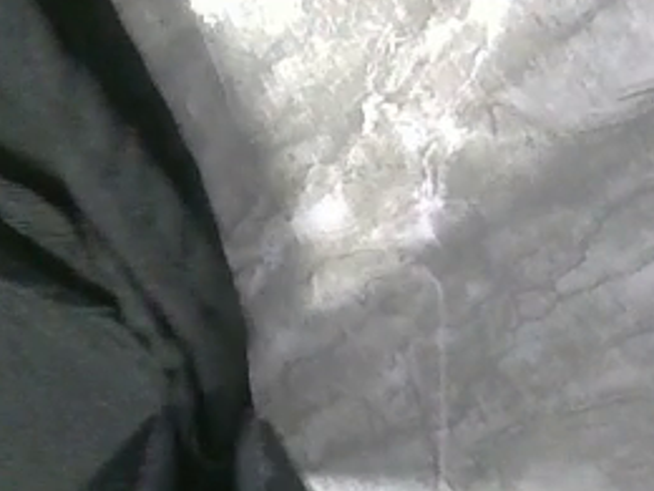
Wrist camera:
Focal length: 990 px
Input: Guess how far pixel x=632, y=474 is from the lens. Answer in a sentence.
Output: Pixel x=632, y=474 appears at a camera distance of 0.138 m.
Input: Pixel x=542, y=61 — depth? Answer in a sentence.
Output: The camera sees pixel x=542, y=61 at a depth of 0.122 m.
Input: Depth check: is pixel x=184, y=316 in front of pixel x=635, y=28 from the camera's point of view? Reply YES or NO.
Output: NO
Input: Tell me the distance from the viewpoint to pixel x=345, y=33. Answer in a sentence.
Output: In this image, the depth of pixel x=345, y=33 is roughly 0.125 m.
Input: how far between pixel x=542, y=61 and pixel x=184, y=316
Answer in a sentence.
Output: Measured in 3D, the distance from pixel x=542, y=61 to pixel x=184, y=316 is 0.059 m.
Input: Quick sanity check: pixel x=632, y=134 more than 0.2 m out from the camera? Reply YES or NO.
Output: NO
Input: Along the viewing direction, how far away is pixel x=109, y=235? Answer in a sentence.
Output: The camera sees pixel x=109, y=235 at a depth of 0.140 m.
